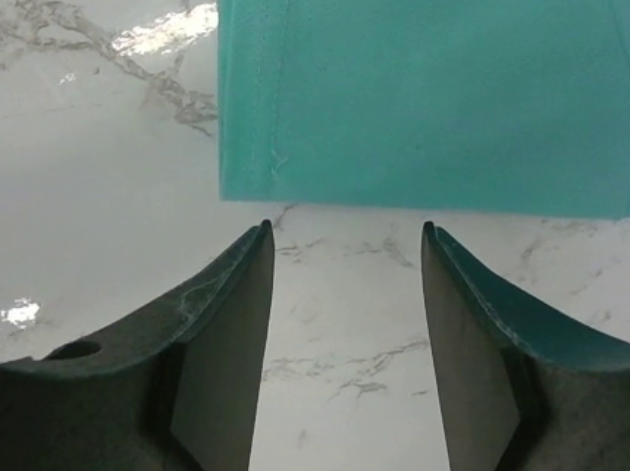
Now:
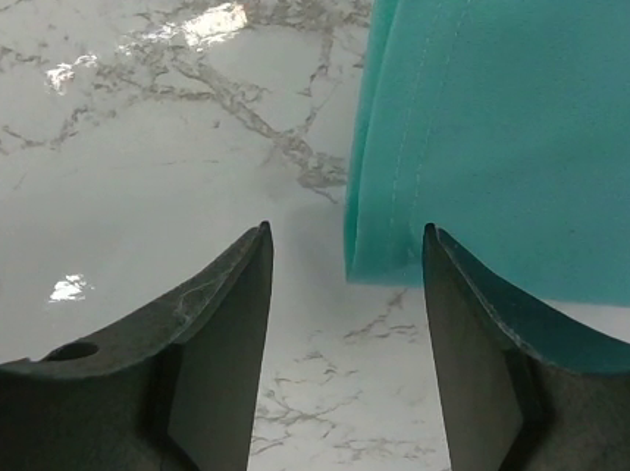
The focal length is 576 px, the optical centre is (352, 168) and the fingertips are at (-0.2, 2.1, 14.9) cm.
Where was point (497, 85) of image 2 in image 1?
[332, 20]
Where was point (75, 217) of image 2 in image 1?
out of view
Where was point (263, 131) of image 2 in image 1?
[139, 74]
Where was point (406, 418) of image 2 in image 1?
[302, 337]
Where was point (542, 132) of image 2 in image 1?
[378, 59]
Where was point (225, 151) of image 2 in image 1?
[107, 95]
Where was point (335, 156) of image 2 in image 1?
[205, 93]
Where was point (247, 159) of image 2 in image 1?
[128, 101]
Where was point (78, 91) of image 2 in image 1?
out of view
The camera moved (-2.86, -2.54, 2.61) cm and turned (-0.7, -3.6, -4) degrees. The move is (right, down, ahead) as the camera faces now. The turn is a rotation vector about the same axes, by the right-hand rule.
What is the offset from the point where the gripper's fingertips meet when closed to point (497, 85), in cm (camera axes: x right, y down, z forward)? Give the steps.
Same point in image 1: (332, 20)
Lens distortion: small
Without the rotation = (332, 20) rotated by (0.7, 3.6, 4) degrees = (379, 13)
Parallax in x = 379 - 497 = -118 px
Pixels from centre = 379 - 352 = 27 px
Depth = (focal length * move right - pixels from centre * move ahead) / parallax = (576 * (-2.86) - 27 * 2.61) / (-118) = (-1647.36 - 70.47) / (-118) = -1717.83 / (-118) = 14.6 cm
Right of the camera = (x - centre x) * depth / focal length = (497 - 352) * 14.6 / 576 = 3.7 cm
Down from the camera = (y - centre y) * depth / focal length = (85 - 168) * 14.6 / 576 = -2.1 cm
From the fingertips = (right, down, depth) - fingertips = (3.7, -2.1, 14.6) - (-0.2, 2.1, 14.9) = (3.9, -4.2, -0.3) cm
Would closing now pinch that exact spot? no
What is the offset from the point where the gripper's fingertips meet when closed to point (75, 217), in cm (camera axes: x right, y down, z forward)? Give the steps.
Same point in image 1: out of view, so can't triangulate
Depth ~ 16.7 cm
Right of the camera = (x - centre x) * depth / focal length = (75 - 352) * 16.7 / 576 = -8.0 cm
Down from the camera = (y - centre y) * depth / focal length = (217 - 168) * 16.7 / 576 = 1.4 cm
From the fingertips = (right, down, depth) - fingertips = (-8.0, 1.4, 16.7) - (-0.2, 2.1, 14.9) = (-7.8, -0.7, 1.8) cm
Would closing now pinch that exact spot? no
